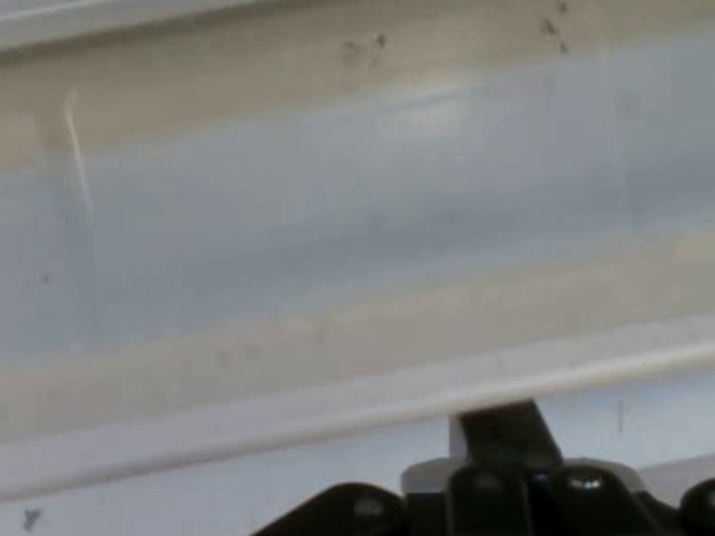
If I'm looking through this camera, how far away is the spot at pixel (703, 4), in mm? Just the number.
431
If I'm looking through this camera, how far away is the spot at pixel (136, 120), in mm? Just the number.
422
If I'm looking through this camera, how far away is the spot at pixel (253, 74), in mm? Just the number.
428
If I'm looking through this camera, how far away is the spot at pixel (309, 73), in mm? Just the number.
428
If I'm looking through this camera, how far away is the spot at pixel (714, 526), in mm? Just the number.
131
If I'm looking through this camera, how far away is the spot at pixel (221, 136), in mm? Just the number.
418
